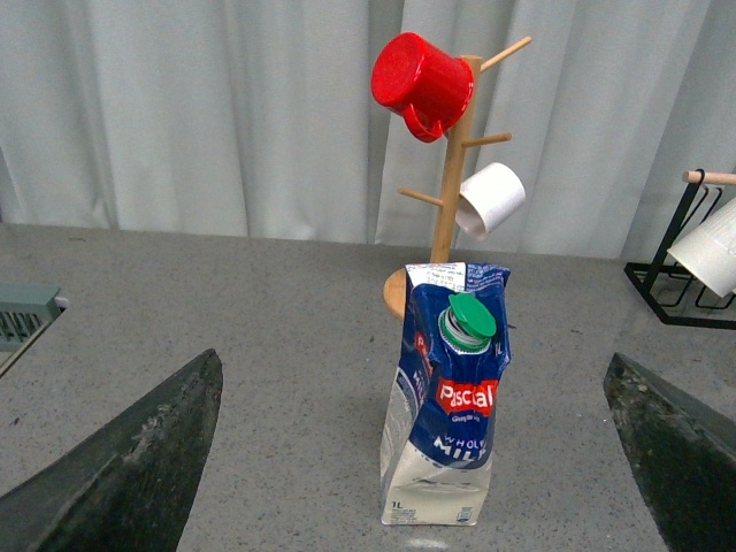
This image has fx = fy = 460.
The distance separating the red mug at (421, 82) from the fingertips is 347 mm.
